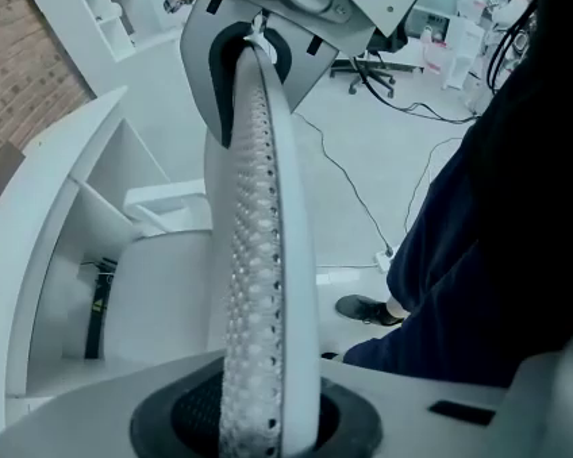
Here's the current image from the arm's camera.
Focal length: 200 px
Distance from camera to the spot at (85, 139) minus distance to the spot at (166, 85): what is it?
-568 millimeters
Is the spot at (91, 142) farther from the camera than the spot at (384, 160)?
no
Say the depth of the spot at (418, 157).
1292 millimeters
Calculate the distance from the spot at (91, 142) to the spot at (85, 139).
24 millimeters
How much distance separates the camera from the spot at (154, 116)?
1039 millimeters
